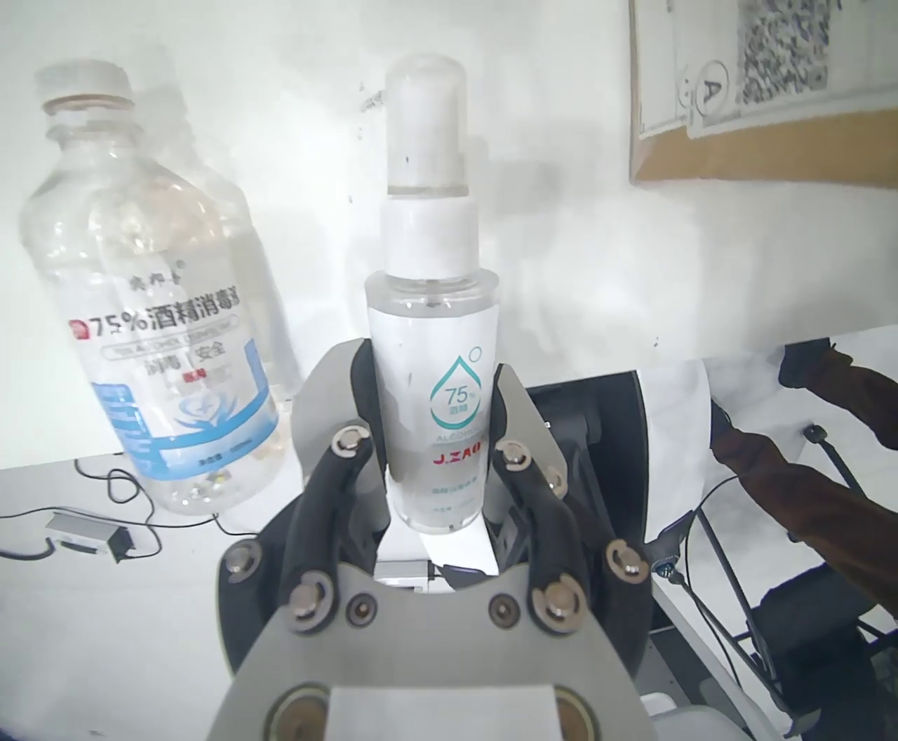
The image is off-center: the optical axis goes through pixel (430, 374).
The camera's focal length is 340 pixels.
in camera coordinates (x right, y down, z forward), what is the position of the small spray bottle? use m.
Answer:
(-0.001, -0.019, 0.092)
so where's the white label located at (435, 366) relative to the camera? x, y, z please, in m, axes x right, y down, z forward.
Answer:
(-0.001, -0.002, 0.098)
